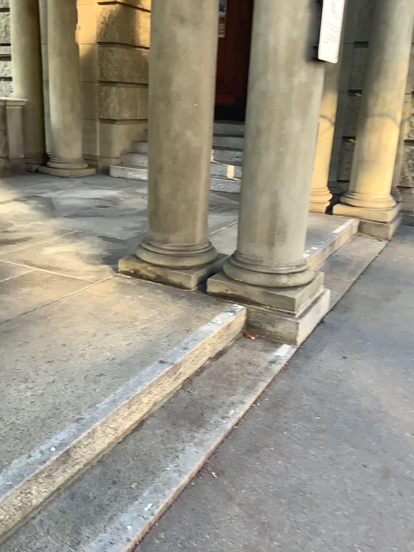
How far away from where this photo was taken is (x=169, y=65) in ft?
10.5

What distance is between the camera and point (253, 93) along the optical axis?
10.0 feet

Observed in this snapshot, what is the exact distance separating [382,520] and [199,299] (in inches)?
65.8

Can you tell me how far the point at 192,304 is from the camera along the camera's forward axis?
10.6 feet

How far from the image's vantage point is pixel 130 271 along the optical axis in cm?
354

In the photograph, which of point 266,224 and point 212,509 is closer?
point 212,509

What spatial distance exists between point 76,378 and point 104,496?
0.57m

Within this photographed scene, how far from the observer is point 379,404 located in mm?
2663

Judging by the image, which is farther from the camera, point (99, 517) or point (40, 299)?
point (40, 299)

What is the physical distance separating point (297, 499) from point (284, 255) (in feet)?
5.15

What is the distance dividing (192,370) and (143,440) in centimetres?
59

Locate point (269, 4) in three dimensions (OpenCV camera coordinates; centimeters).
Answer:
(33, -144, 287)

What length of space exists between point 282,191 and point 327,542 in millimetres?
1896

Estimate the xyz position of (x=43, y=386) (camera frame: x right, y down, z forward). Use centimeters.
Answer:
(-67, 45, 224)

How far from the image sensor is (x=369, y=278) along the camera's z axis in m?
4.36

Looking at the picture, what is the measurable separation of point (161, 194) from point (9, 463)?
2058 mm

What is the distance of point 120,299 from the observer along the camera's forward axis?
3197mm

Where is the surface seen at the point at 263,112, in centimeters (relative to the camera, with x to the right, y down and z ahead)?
(32, -92, 304)

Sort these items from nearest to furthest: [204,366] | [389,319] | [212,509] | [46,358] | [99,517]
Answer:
[99,517]
[212,509]
[46,358]
[204,366]
[389,319]

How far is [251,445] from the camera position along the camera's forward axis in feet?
7.51

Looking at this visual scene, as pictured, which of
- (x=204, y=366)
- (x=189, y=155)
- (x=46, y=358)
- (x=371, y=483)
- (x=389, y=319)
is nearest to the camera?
(x=371, y=483)

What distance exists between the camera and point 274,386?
274 cm

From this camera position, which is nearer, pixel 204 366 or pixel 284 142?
pixel 204 366
